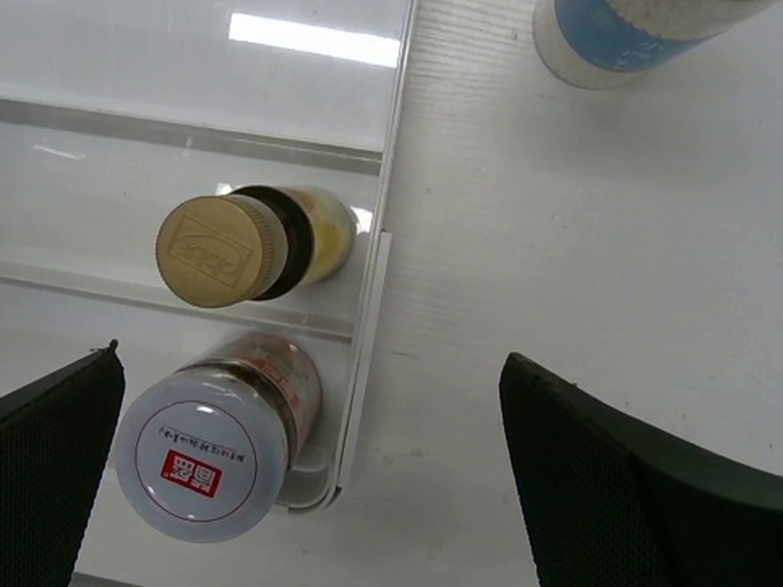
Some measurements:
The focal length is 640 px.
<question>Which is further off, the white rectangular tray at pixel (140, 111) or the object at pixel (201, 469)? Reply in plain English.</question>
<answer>Of the pair the white rectangular tray at pixel (140, 111) and the object at pixel (201, 469), the one farther out is the white rectangular tray.</answer>
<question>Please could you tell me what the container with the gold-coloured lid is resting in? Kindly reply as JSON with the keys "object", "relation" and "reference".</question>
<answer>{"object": "container with the gold-coloured lid", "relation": "in", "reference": "white divided tray"}</answer>
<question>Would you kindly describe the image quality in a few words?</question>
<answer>Slightly soft and grainy, with some glare</answer>
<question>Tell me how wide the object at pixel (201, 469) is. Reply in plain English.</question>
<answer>The real-world width of the object at pixel (201, 469) is close to 5.8 cm.</answer>
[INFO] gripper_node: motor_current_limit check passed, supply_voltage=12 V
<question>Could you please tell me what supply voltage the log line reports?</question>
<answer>The log line reports a supply voltage of 12 V.</answer>
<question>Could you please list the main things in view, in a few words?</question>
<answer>Two lidded jars, a divided white tray, a partly visible blue-and-white container, a pale tabletop, black gripper fingers</answer>
